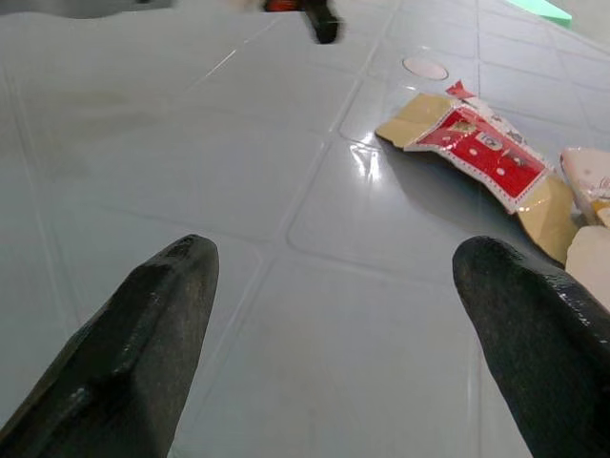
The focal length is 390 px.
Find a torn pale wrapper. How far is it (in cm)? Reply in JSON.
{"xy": [458, 128], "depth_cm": 26.7}
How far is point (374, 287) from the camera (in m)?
0.184
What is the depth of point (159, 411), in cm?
6.6
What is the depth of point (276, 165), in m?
0.233
